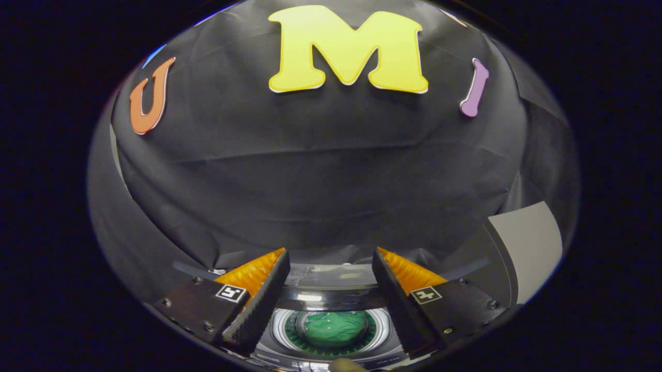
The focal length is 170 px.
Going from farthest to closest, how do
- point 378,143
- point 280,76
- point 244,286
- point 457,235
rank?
point 457,235 > point 378,143 > point 280,76 > point 244,286

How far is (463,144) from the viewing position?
0.429 metres

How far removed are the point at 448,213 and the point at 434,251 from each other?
34.9 centimetres

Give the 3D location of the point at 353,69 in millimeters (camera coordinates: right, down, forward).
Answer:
(37, -284, 261)

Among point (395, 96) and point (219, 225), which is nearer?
point (395, 96)

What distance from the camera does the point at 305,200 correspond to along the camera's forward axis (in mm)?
516

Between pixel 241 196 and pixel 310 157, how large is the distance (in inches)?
10.95

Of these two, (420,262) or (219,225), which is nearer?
(219,225)

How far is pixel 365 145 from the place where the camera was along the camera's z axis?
0.405 m

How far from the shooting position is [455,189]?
564 mm

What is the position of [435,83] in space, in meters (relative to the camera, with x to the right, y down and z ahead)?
(0.258, -0.308, 0.285)

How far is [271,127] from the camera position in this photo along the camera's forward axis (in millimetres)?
344

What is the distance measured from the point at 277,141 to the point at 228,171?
18.8 centimetres

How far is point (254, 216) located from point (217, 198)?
0.160 m

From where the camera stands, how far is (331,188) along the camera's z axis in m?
0.495

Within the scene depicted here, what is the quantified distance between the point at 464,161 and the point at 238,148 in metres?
0.741

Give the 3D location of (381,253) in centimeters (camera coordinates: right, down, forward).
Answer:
(4.3, 7.1, 14.0)

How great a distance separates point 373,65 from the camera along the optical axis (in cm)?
25.7

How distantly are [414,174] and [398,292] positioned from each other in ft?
1.590

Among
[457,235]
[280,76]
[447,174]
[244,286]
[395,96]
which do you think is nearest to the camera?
[244,286]

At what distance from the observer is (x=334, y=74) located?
273 mm

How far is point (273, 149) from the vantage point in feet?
1.262

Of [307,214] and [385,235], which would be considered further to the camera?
[385,235]
